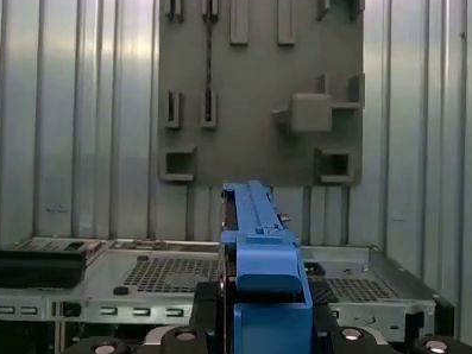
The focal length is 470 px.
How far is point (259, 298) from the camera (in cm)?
13.1
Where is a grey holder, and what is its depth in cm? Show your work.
Position in the image: (262, 69)
Edges: (159, 78), (362, 81)
Span in pixels = √((362 - 159)² + (81 - 78)²) = 203 px
Physical span ≈ 20.2 cm
Distance = focal length · physical span / span in pixels = 470 · 20.2 / 203 = 46.8 cm
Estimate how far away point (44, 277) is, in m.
0.333
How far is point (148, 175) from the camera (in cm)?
49.0
